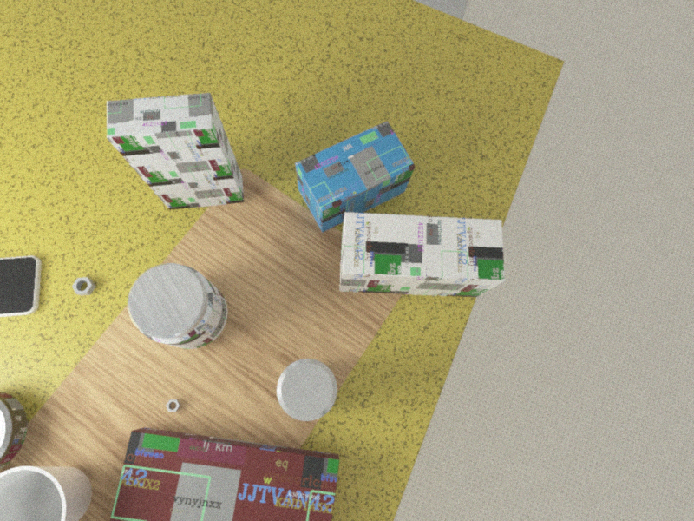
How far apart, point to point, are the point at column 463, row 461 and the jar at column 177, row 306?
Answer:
Looks like 117.6 cm.
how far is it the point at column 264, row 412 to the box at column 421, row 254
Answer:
Roughly 25.0 cm.
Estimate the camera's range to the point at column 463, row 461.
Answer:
136.1 cm.
